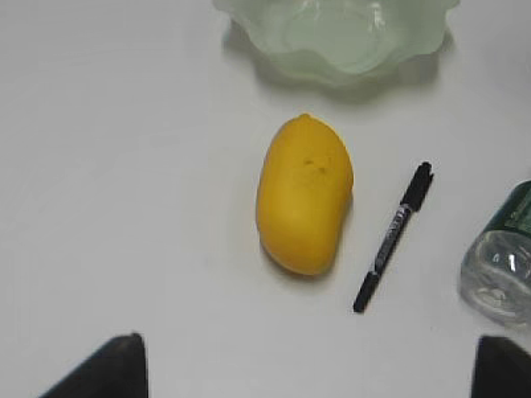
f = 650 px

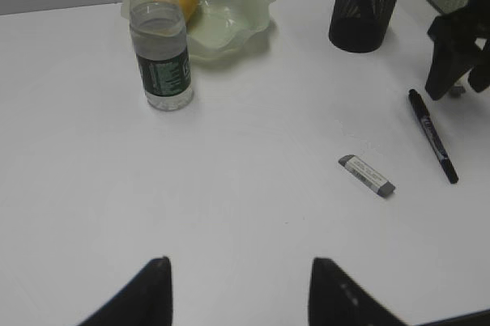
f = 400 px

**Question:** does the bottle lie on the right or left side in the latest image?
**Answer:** left

